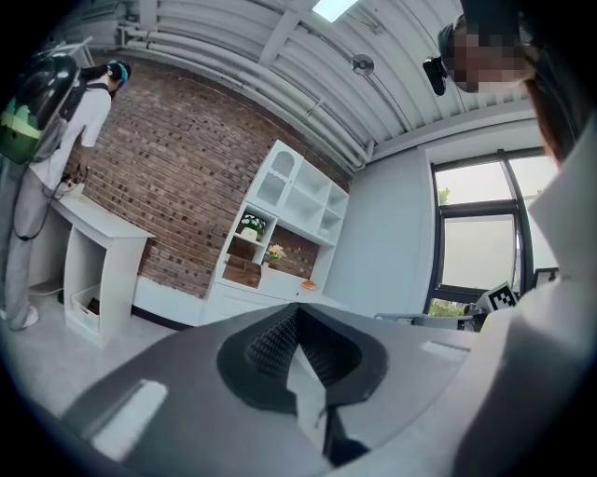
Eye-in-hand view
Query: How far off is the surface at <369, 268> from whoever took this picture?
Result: ~1.44 m
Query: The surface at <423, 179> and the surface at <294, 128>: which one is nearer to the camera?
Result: the surface at <423, 179>
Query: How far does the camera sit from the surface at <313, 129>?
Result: ~1.54 m
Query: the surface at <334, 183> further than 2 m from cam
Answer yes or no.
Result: no
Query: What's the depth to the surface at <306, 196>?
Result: ~1.30 m
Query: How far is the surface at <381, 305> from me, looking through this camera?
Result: ~1.18 m
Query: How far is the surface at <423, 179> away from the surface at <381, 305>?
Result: ~1.44 m
